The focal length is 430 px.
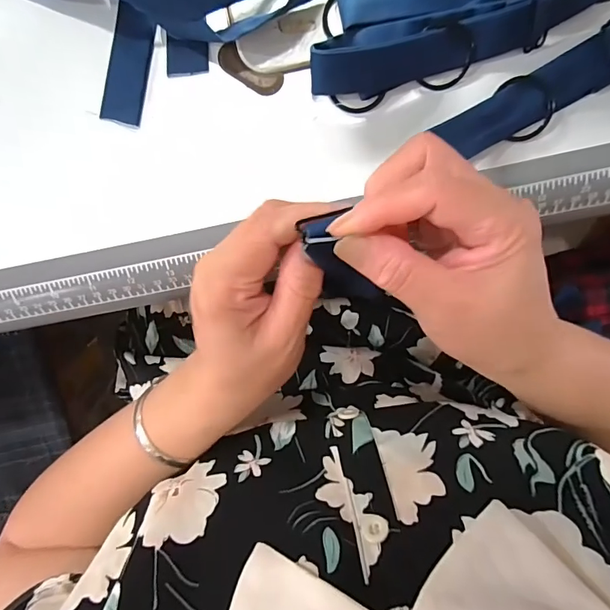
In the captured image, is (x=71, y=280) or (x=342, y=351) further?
(x=342, y=351)

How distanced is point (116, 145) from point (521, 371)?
246 millimetres

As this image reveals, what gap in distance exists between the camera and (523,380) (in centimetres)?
21.0

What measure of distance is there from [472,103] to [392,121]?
0.148ft

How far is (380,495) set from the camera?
22.9cm

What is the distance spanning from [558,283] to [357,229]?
0.508m

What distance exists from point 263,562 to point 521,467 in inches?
5.11

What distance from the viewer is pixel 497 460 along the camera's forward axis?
0.228m

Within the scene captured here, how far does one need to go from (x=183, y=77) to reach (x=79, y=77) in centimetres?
6.2

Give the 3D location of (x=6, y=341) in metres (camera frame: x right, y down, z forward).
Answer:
(-0.396, 0.046, 0.542)

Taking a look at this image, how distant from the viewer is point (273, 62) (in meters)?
0.243

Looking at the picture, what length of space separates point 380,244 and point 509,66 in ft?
0.508

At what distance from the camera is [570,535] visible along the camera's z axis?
19.8 cm

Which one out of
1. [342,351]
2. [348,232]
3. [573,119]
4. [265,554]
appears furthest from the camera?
[342,351]

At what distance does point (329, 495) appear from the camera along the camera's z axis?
23.7 centimetres

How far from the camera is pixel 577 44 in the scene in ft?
0.785

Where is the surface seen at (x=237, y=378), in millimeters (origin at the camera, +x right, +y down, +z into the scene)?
(-34, 34, 211)

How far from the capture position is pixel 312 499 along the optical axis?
0.234 m

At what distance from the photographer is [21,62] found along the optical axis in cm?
23.4

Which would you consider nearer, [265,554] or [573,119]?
[265,554]

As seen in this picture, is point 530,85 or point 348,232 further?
point 530,85

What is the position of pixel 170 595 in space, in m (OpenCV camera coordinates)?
(-0.060, 0.125, 0.194)

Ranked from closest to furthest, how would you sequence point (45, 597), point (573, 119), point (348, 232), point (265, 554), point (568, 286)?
point (348, 232) < point (265, 554) < point (45, 597) < point (573, 119) < point (568, 286)
